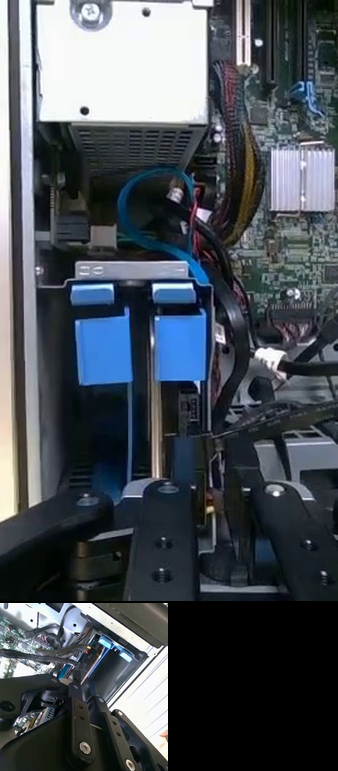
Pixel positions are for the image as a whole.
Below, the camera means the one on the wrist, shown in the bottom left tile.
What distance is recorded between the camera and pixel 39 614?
287 millimetres

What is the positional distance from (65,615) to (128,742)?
0.625ft

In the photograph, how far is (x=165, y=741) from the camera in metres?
0.608

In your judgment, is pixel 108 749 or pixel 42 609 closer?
pixel 108 749

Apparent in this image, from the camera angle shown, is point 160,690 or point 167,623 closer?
point 167,623

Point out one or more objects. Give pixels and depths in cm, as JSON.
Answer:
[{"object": "disk", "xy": [96, 660], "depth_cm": 19.0}]

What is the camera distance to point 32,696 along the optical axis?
8.9cm

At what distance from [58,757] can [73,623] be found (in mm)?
199

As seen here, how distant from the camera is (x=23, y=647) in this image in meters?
0.308

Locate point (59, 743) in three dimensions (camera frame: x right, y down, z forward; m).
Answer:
(-0.012, 0.028, 0.068)

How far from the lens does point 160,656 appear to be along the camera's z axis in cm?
16.4

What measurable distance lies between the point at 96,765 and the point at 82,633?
0.650ft

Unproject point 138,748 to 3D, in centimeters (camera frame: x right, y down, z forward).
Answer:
(3.6, 4.1, 9.3)

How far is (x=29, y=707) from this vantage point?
0.095m

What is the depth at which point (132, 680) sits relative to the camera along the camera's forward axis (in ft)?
0.591

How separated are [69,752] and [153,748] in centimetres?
5.9

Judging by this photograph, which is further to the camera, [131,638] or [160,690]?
[160,690]

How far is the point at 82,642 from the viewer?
0.219 meters
